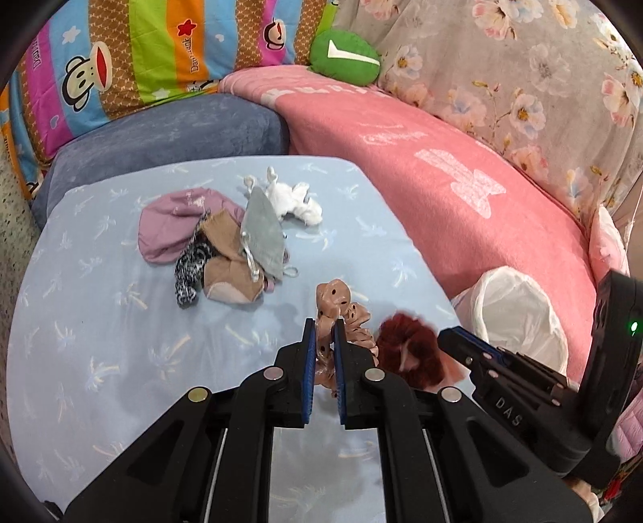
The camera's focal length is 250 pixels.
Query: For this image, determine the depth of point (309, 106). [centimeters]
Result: 57.0
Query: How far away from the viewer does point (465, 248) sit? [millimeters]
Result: 411
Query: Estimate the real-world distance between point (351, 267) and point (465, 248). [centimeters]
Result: 25.3
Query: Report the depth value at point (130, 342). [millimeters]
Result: 185
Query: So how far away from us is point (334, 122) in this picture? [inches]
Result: 20.7
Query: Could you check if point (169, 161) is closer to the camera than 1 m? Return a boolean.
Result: true
